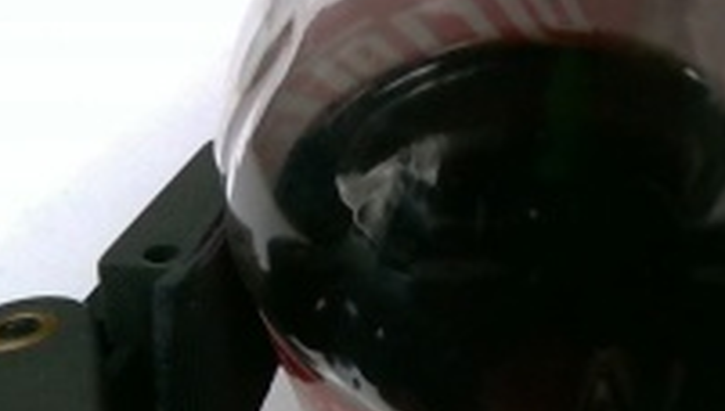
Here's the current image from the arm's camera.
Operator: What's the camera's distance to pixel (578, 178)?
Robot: 6.2 cm.
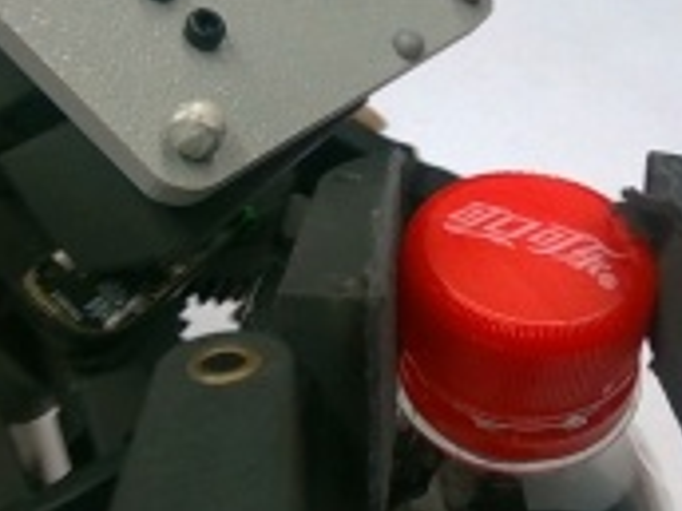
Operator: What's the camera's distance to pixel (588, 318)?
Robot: 8.2 cm.
